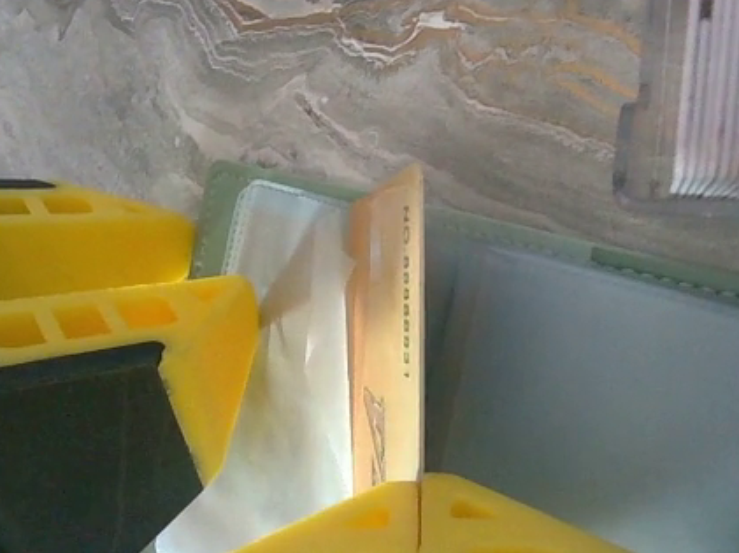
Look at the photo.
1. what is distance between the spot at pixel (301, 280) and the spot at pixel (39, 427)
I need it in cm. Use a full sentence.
The actual distance between the spot at pixel (301, 280) and the spot at pixel (39, 427) is close to 6.4 cm.
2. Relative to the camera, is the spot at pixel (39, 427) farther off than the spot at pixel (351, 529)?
yes
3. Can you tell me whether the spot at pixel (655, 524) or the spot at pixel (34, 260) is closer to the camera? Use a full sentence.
Checking the spot at pixel (655, 524) against the spot at pixel (34, 260), the one with less depth is the spot at pixel (655, 524).
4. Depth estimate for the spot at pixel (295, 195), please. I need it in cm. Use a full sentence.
From the lens, the spot at pixel (295, 195) is about 16.1 cm away.
